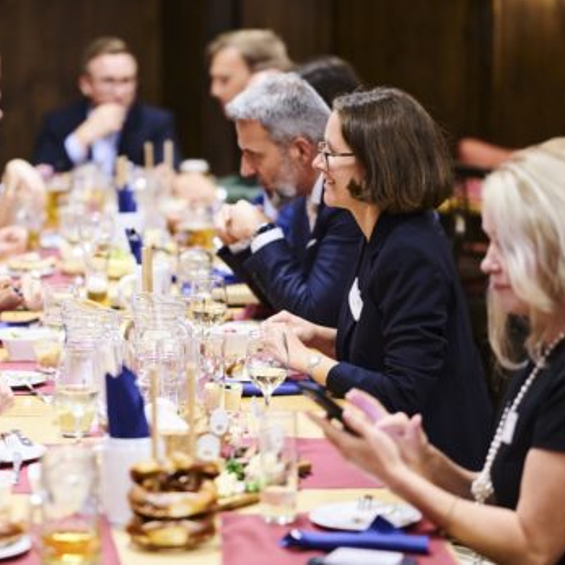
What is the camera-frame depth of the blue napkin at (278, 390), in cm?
401.2
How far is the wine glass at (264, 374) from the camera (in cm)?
369.1
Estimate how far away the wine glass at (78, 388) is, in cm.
340.4
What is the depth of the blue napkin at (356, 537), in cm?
274.0
